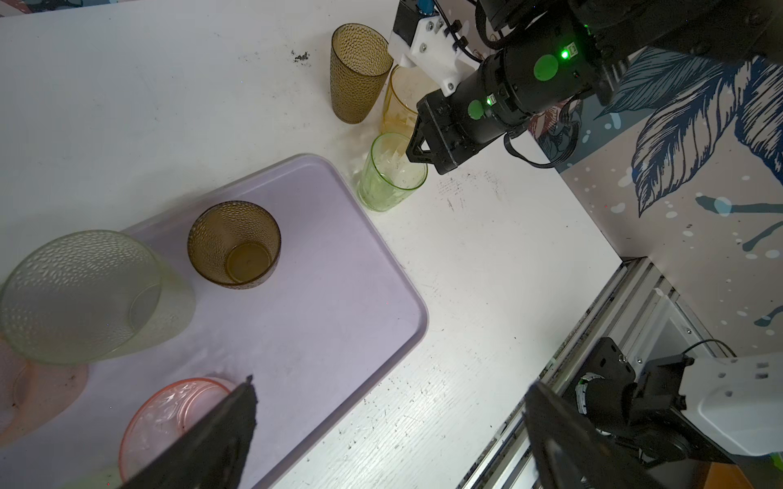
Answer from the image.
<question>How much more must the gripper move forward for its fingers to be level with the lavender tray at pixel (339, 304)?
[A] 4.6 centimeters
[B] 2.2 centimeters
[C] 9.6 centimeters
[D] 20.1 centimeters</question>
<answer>D</answer>
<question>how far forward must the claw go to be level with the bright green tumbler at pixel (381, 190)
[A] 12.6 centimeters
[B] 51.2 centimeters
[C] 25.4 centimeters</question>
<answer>C</answer>
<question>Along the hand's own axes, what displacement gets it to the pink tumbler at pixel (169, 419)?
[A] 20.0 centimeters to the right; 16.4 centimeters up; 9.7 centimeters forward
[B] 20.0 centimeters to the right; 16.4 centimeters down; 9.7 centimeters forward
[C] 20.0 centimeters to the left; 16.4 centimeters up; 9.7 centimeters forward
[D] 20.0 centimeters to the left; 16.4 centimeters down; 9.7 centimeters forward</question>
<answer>D</answer>
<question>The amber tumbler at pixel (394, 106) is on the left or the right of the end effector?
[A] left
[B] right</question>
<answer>B</answer>
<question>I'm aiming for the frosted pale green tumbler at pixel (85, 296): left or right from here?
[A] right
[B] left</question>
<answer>B</answer>
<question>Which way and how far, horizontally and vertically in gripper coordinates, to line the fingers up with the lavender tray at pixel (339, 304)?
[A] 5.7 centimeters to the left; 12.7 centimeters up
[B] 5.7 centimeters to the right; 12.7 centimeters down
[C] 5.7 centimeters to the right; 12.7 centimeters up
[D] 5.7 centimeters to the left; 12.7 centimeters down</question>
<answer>D</answer>
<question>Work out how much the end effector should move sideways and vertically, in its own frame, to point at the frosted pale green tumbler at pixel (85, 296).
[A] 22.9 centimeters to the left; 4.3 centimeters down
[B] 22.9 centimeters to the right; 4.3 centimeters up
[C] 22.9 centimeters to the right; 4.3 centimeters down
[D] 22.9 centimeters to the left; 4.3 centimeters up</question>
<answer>A</answer>
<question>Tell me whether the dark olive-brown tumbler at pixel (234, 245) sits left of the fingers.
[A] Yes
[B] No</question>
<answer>A</answer>
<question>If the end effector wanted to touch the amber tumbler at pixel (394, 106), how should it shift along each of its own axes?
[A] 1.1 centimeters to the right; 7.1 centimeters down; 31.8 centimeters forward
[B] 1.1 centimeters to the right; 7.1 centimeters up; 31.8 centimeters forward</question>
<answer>B</answer>
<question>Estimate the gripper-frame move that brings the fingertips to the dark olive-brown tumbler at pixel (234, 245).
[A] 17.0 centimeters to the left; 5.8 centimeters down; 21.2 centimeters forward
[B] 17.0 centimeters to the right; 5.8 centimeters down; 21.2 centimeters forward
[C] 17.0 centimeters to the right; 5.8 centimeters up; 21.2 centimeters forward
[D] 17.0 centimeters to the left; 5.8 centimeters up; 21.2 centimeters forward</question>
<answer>A</answer>
